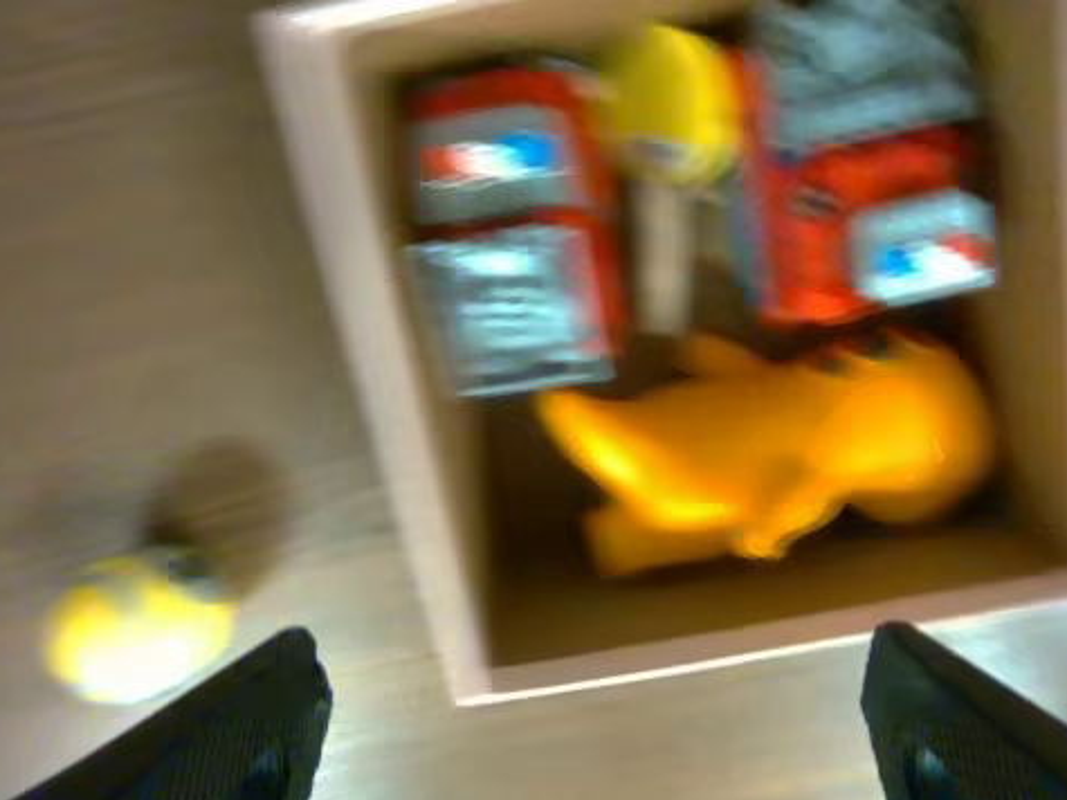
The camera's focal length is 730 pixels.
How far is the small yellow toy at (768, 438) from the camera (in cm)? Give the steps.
Real size ≈ 12.9 cm
Edge pixels: (600, 482), (979, 385)
Size in pixels = sqrt((979 - 600)^2 + (482 - 385)^2) = 391 px
Distance from the camera = focal length * real size / size in pixels = 730 * 12.9 / 391 = 24.1 cm
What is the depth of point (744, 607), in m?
0.225
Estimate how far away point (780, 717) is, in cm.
33.2
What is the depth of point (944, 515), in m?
0.253
